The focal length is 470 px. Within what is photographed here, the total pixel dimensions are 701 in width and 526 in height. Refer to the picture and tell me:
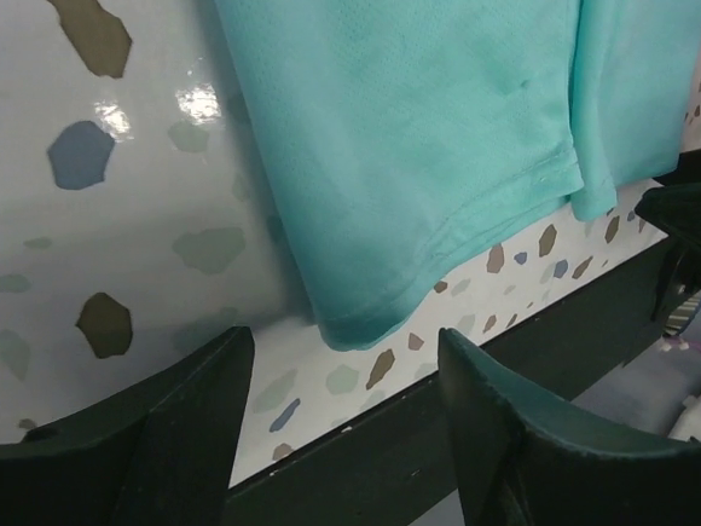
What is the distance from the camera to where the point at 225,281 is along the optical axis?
0.458 feet

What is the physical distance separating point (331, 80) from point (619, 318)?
12.29 inches

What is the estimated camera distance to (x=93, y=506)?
0.063 m

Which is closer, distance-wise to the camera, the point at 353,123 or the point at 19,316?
the point at 19,316

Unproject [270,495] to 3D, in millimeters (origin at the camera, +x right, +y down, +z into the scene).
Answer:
(-33, 95, 195)

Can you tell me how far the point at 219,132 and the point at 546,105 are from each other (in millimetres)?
124

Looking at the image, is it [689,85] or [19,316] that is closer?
[19,316]

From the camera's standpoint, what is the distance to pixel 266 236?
14.1 cm

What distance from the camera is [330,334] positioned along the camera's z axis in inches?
6.15

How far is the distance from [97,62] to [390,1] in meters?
0.077

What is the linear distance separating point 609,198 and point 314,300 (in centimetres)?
14.9

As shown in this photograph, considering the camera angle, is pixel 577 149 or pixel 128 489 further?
pixel 577 149

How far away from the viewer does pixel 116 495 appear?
0.226 ft

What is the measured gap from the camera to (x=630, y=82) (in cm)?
21.4

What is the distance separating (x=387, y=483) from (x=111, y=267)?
0.187 meters

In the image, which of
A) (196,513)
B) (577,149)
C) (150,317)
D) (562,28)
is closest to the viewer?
(196,513)

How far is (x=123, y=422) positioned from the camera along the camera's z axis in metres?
0.078

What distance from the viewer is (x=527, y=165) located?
18.1 centimetres

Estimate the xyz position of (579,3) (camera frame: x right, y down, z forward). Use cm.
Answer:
(8.4, -9.5, 16.6)

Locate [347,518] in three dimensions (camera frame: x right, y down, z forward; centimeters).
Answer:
(-0.1, 12.9, 23.8)

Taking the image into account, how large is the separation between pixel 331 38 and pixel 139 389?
97 millimetres

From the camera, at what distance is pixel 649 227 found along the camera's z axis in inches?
12.29

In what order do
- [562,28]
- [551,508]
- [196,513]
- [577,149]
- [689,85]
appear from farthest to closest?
[689,85] → [577,149] → [562,28] → [196,513] → [551,508]
